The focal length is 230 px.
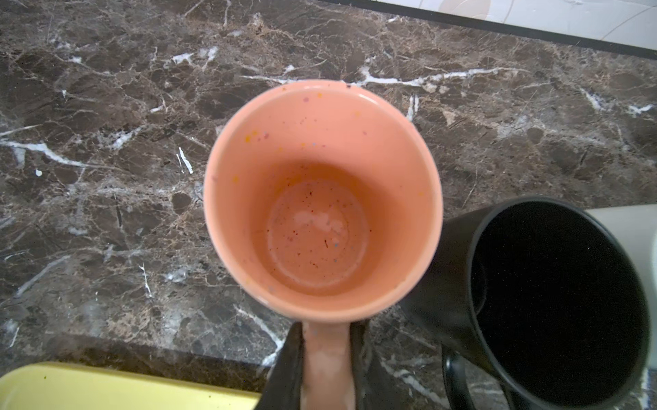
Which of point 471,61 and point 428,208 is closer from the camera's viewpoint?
point 428,208

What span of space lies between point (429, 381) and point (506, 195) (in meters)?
0.162

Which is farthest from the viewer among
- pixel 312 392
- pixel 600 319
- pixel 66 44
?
pixel 66 44

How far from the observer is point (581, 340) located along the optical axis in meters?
0.112

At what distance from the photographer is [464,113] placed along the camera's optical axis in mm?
224

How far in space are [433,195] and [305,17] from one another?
24.5 centimetres

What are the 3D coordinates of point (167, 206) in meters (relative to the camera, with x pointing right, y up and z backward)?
(-0.134, -0.003, -0.192)

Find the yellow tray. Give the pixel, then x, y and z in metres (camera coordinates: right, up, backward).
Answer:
(106,386), at (-0.154, -0.120, -0.159)

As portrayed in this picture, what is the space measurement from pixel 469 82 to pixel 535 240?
171 mm

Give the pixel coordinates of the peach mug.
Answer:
[320, 199]

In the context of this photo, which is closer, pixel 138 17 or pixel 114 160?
pixel 114 160

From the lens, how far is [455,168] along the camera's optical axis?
0.211 m

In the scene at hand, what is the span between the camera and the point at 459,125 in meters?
0.221

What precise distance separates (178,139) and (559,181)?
0.352m

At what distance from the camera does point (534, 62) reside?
242mm

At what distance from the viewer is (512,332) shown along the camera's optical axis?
149 mm

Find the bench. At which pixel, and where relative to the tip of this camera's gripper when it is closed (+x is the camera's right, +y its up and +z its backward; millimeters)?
(106, 142), offset (-193, 100, -107)

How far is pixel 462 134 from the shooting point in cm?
21.9

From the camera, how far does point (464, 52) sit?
241mm

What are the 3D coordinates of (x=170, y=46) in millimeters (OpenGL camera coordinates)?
(-154, 144, -225)
